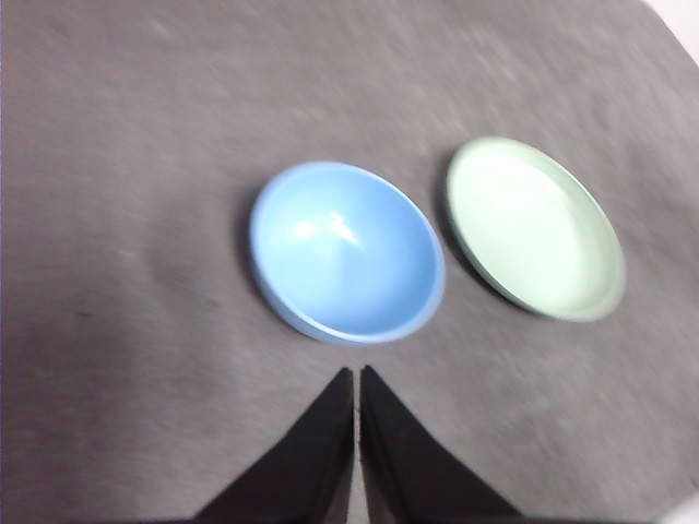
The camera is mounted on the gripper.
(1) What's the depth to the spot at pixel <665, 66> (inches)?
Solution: Around 34.6 inches.
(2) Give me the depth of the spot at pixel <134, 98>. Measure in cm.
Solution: The spot at pixel <134, 98> sits about 38.4 centimeters away.
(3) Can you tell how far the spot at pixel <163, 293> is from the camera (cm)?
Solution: Estimated at 32.1 centimeters.
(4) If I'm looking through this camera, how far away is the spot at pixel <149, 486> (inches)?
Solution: Maybe 10.6 inches.
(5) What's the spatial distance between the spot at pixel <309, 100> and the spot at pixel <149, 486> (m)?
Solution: ~0.341 meters
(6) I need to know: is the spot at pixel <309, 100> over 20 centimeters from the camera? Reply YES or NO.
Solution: YES
